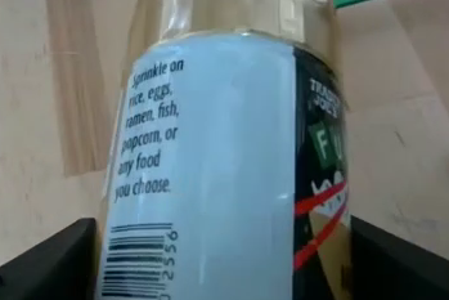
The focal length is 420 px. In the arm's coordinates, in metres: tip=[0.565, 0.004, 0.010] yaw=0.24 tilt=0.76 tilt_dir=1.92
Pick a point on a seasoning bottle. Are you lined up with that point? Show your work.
Seasoning bottle: pixel (225, 182)
Spot straight below the gripper: (210, 233)
Gap right in the image ≈ 0.004 m
Gap up in the image ≈ 0.001 m
Image right, in the arm's axes = (cos(yaw), sin(yaw)) = (cos(0.24), sin(0.24)) = (0.971, 0.238)
Image up, in the arm's axes = (-sin(yaw), cos(yaw)) = (-0.238, 0.971)
Move = gap right · image right + gap up · image up = 0.004 · (0.971, 0.238) + 0.001 · (-0.238, 0.971) = (0.004, 0.002) m
Target = tip + move = (0.565, 0.004) + (0.004, 0.002) = (0.569, 0.006) m
Distance to move = √(0.004² + 0.002²) = 0.004 m
Lined up (within 0.02 m)? 0.004 < 0.02, so yes
